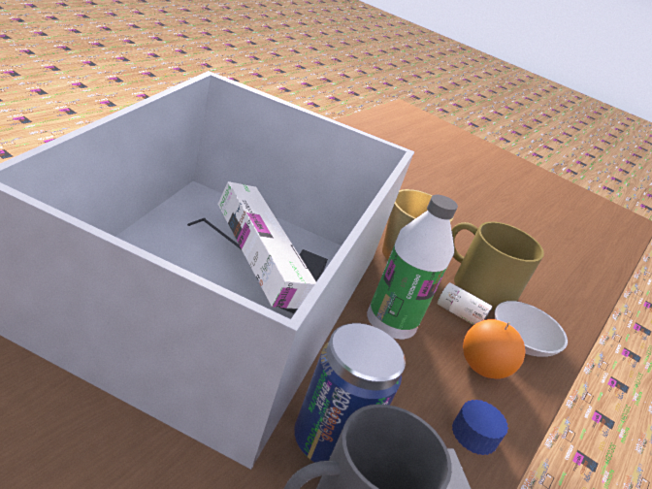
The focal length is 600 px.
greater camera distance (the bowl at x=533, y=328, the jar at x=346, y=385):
The bowl.
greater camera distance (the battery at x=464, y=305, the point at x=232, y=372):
The battery at x=464, y=305.
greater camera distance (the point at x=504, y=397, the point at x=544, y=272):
The point at x=544, y=272.
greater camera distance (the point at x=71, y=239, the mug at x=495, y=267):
The mug at x=495, y=267.
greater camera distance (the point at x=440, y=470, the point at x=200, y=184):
The point at x=200, y=184.
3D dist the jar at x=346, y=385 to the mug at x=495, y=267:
0.376 meters.
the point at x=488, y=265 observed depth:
0.805 meters.
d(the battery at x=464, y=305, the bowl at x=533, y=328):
0.108 meters.
